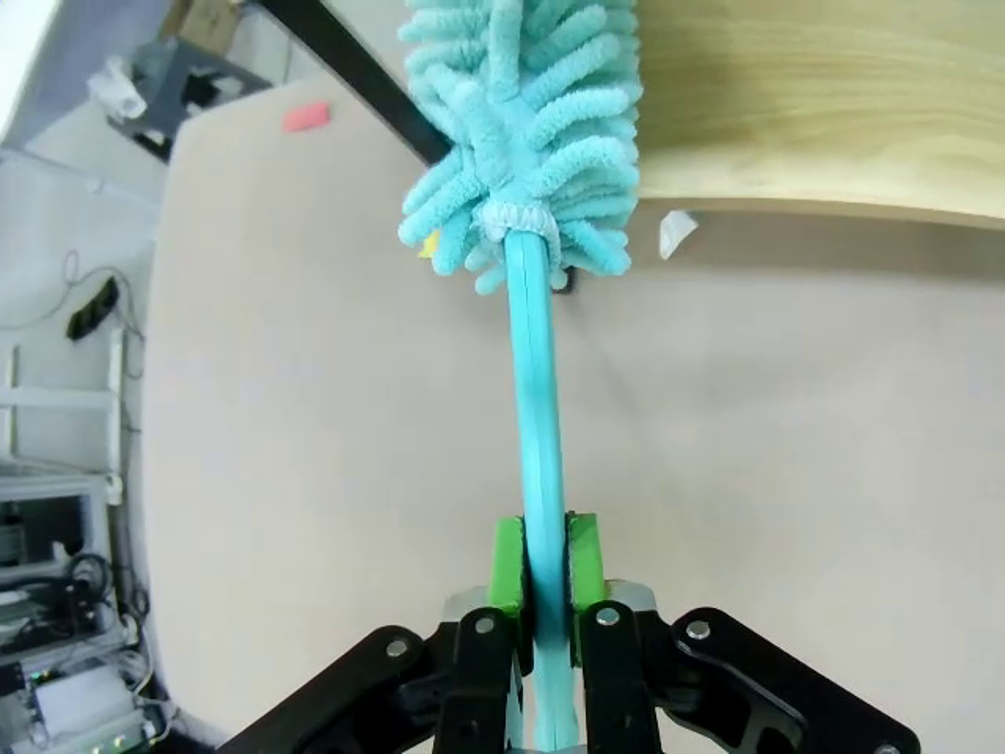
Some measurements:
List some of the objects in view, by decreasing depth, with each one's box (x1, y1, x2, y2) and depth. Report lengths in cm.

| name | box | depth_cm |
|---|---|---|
| black power strip | [66, 276, 119, 342] | 168.6 |
| red eraser | [283, 102, 331, 132] | 42.6 |
| white paper scrap | [660, 210, 699, 259] | 34.3 |
| light wooden board | [639, 0, 1005, 226] | 16.7 |

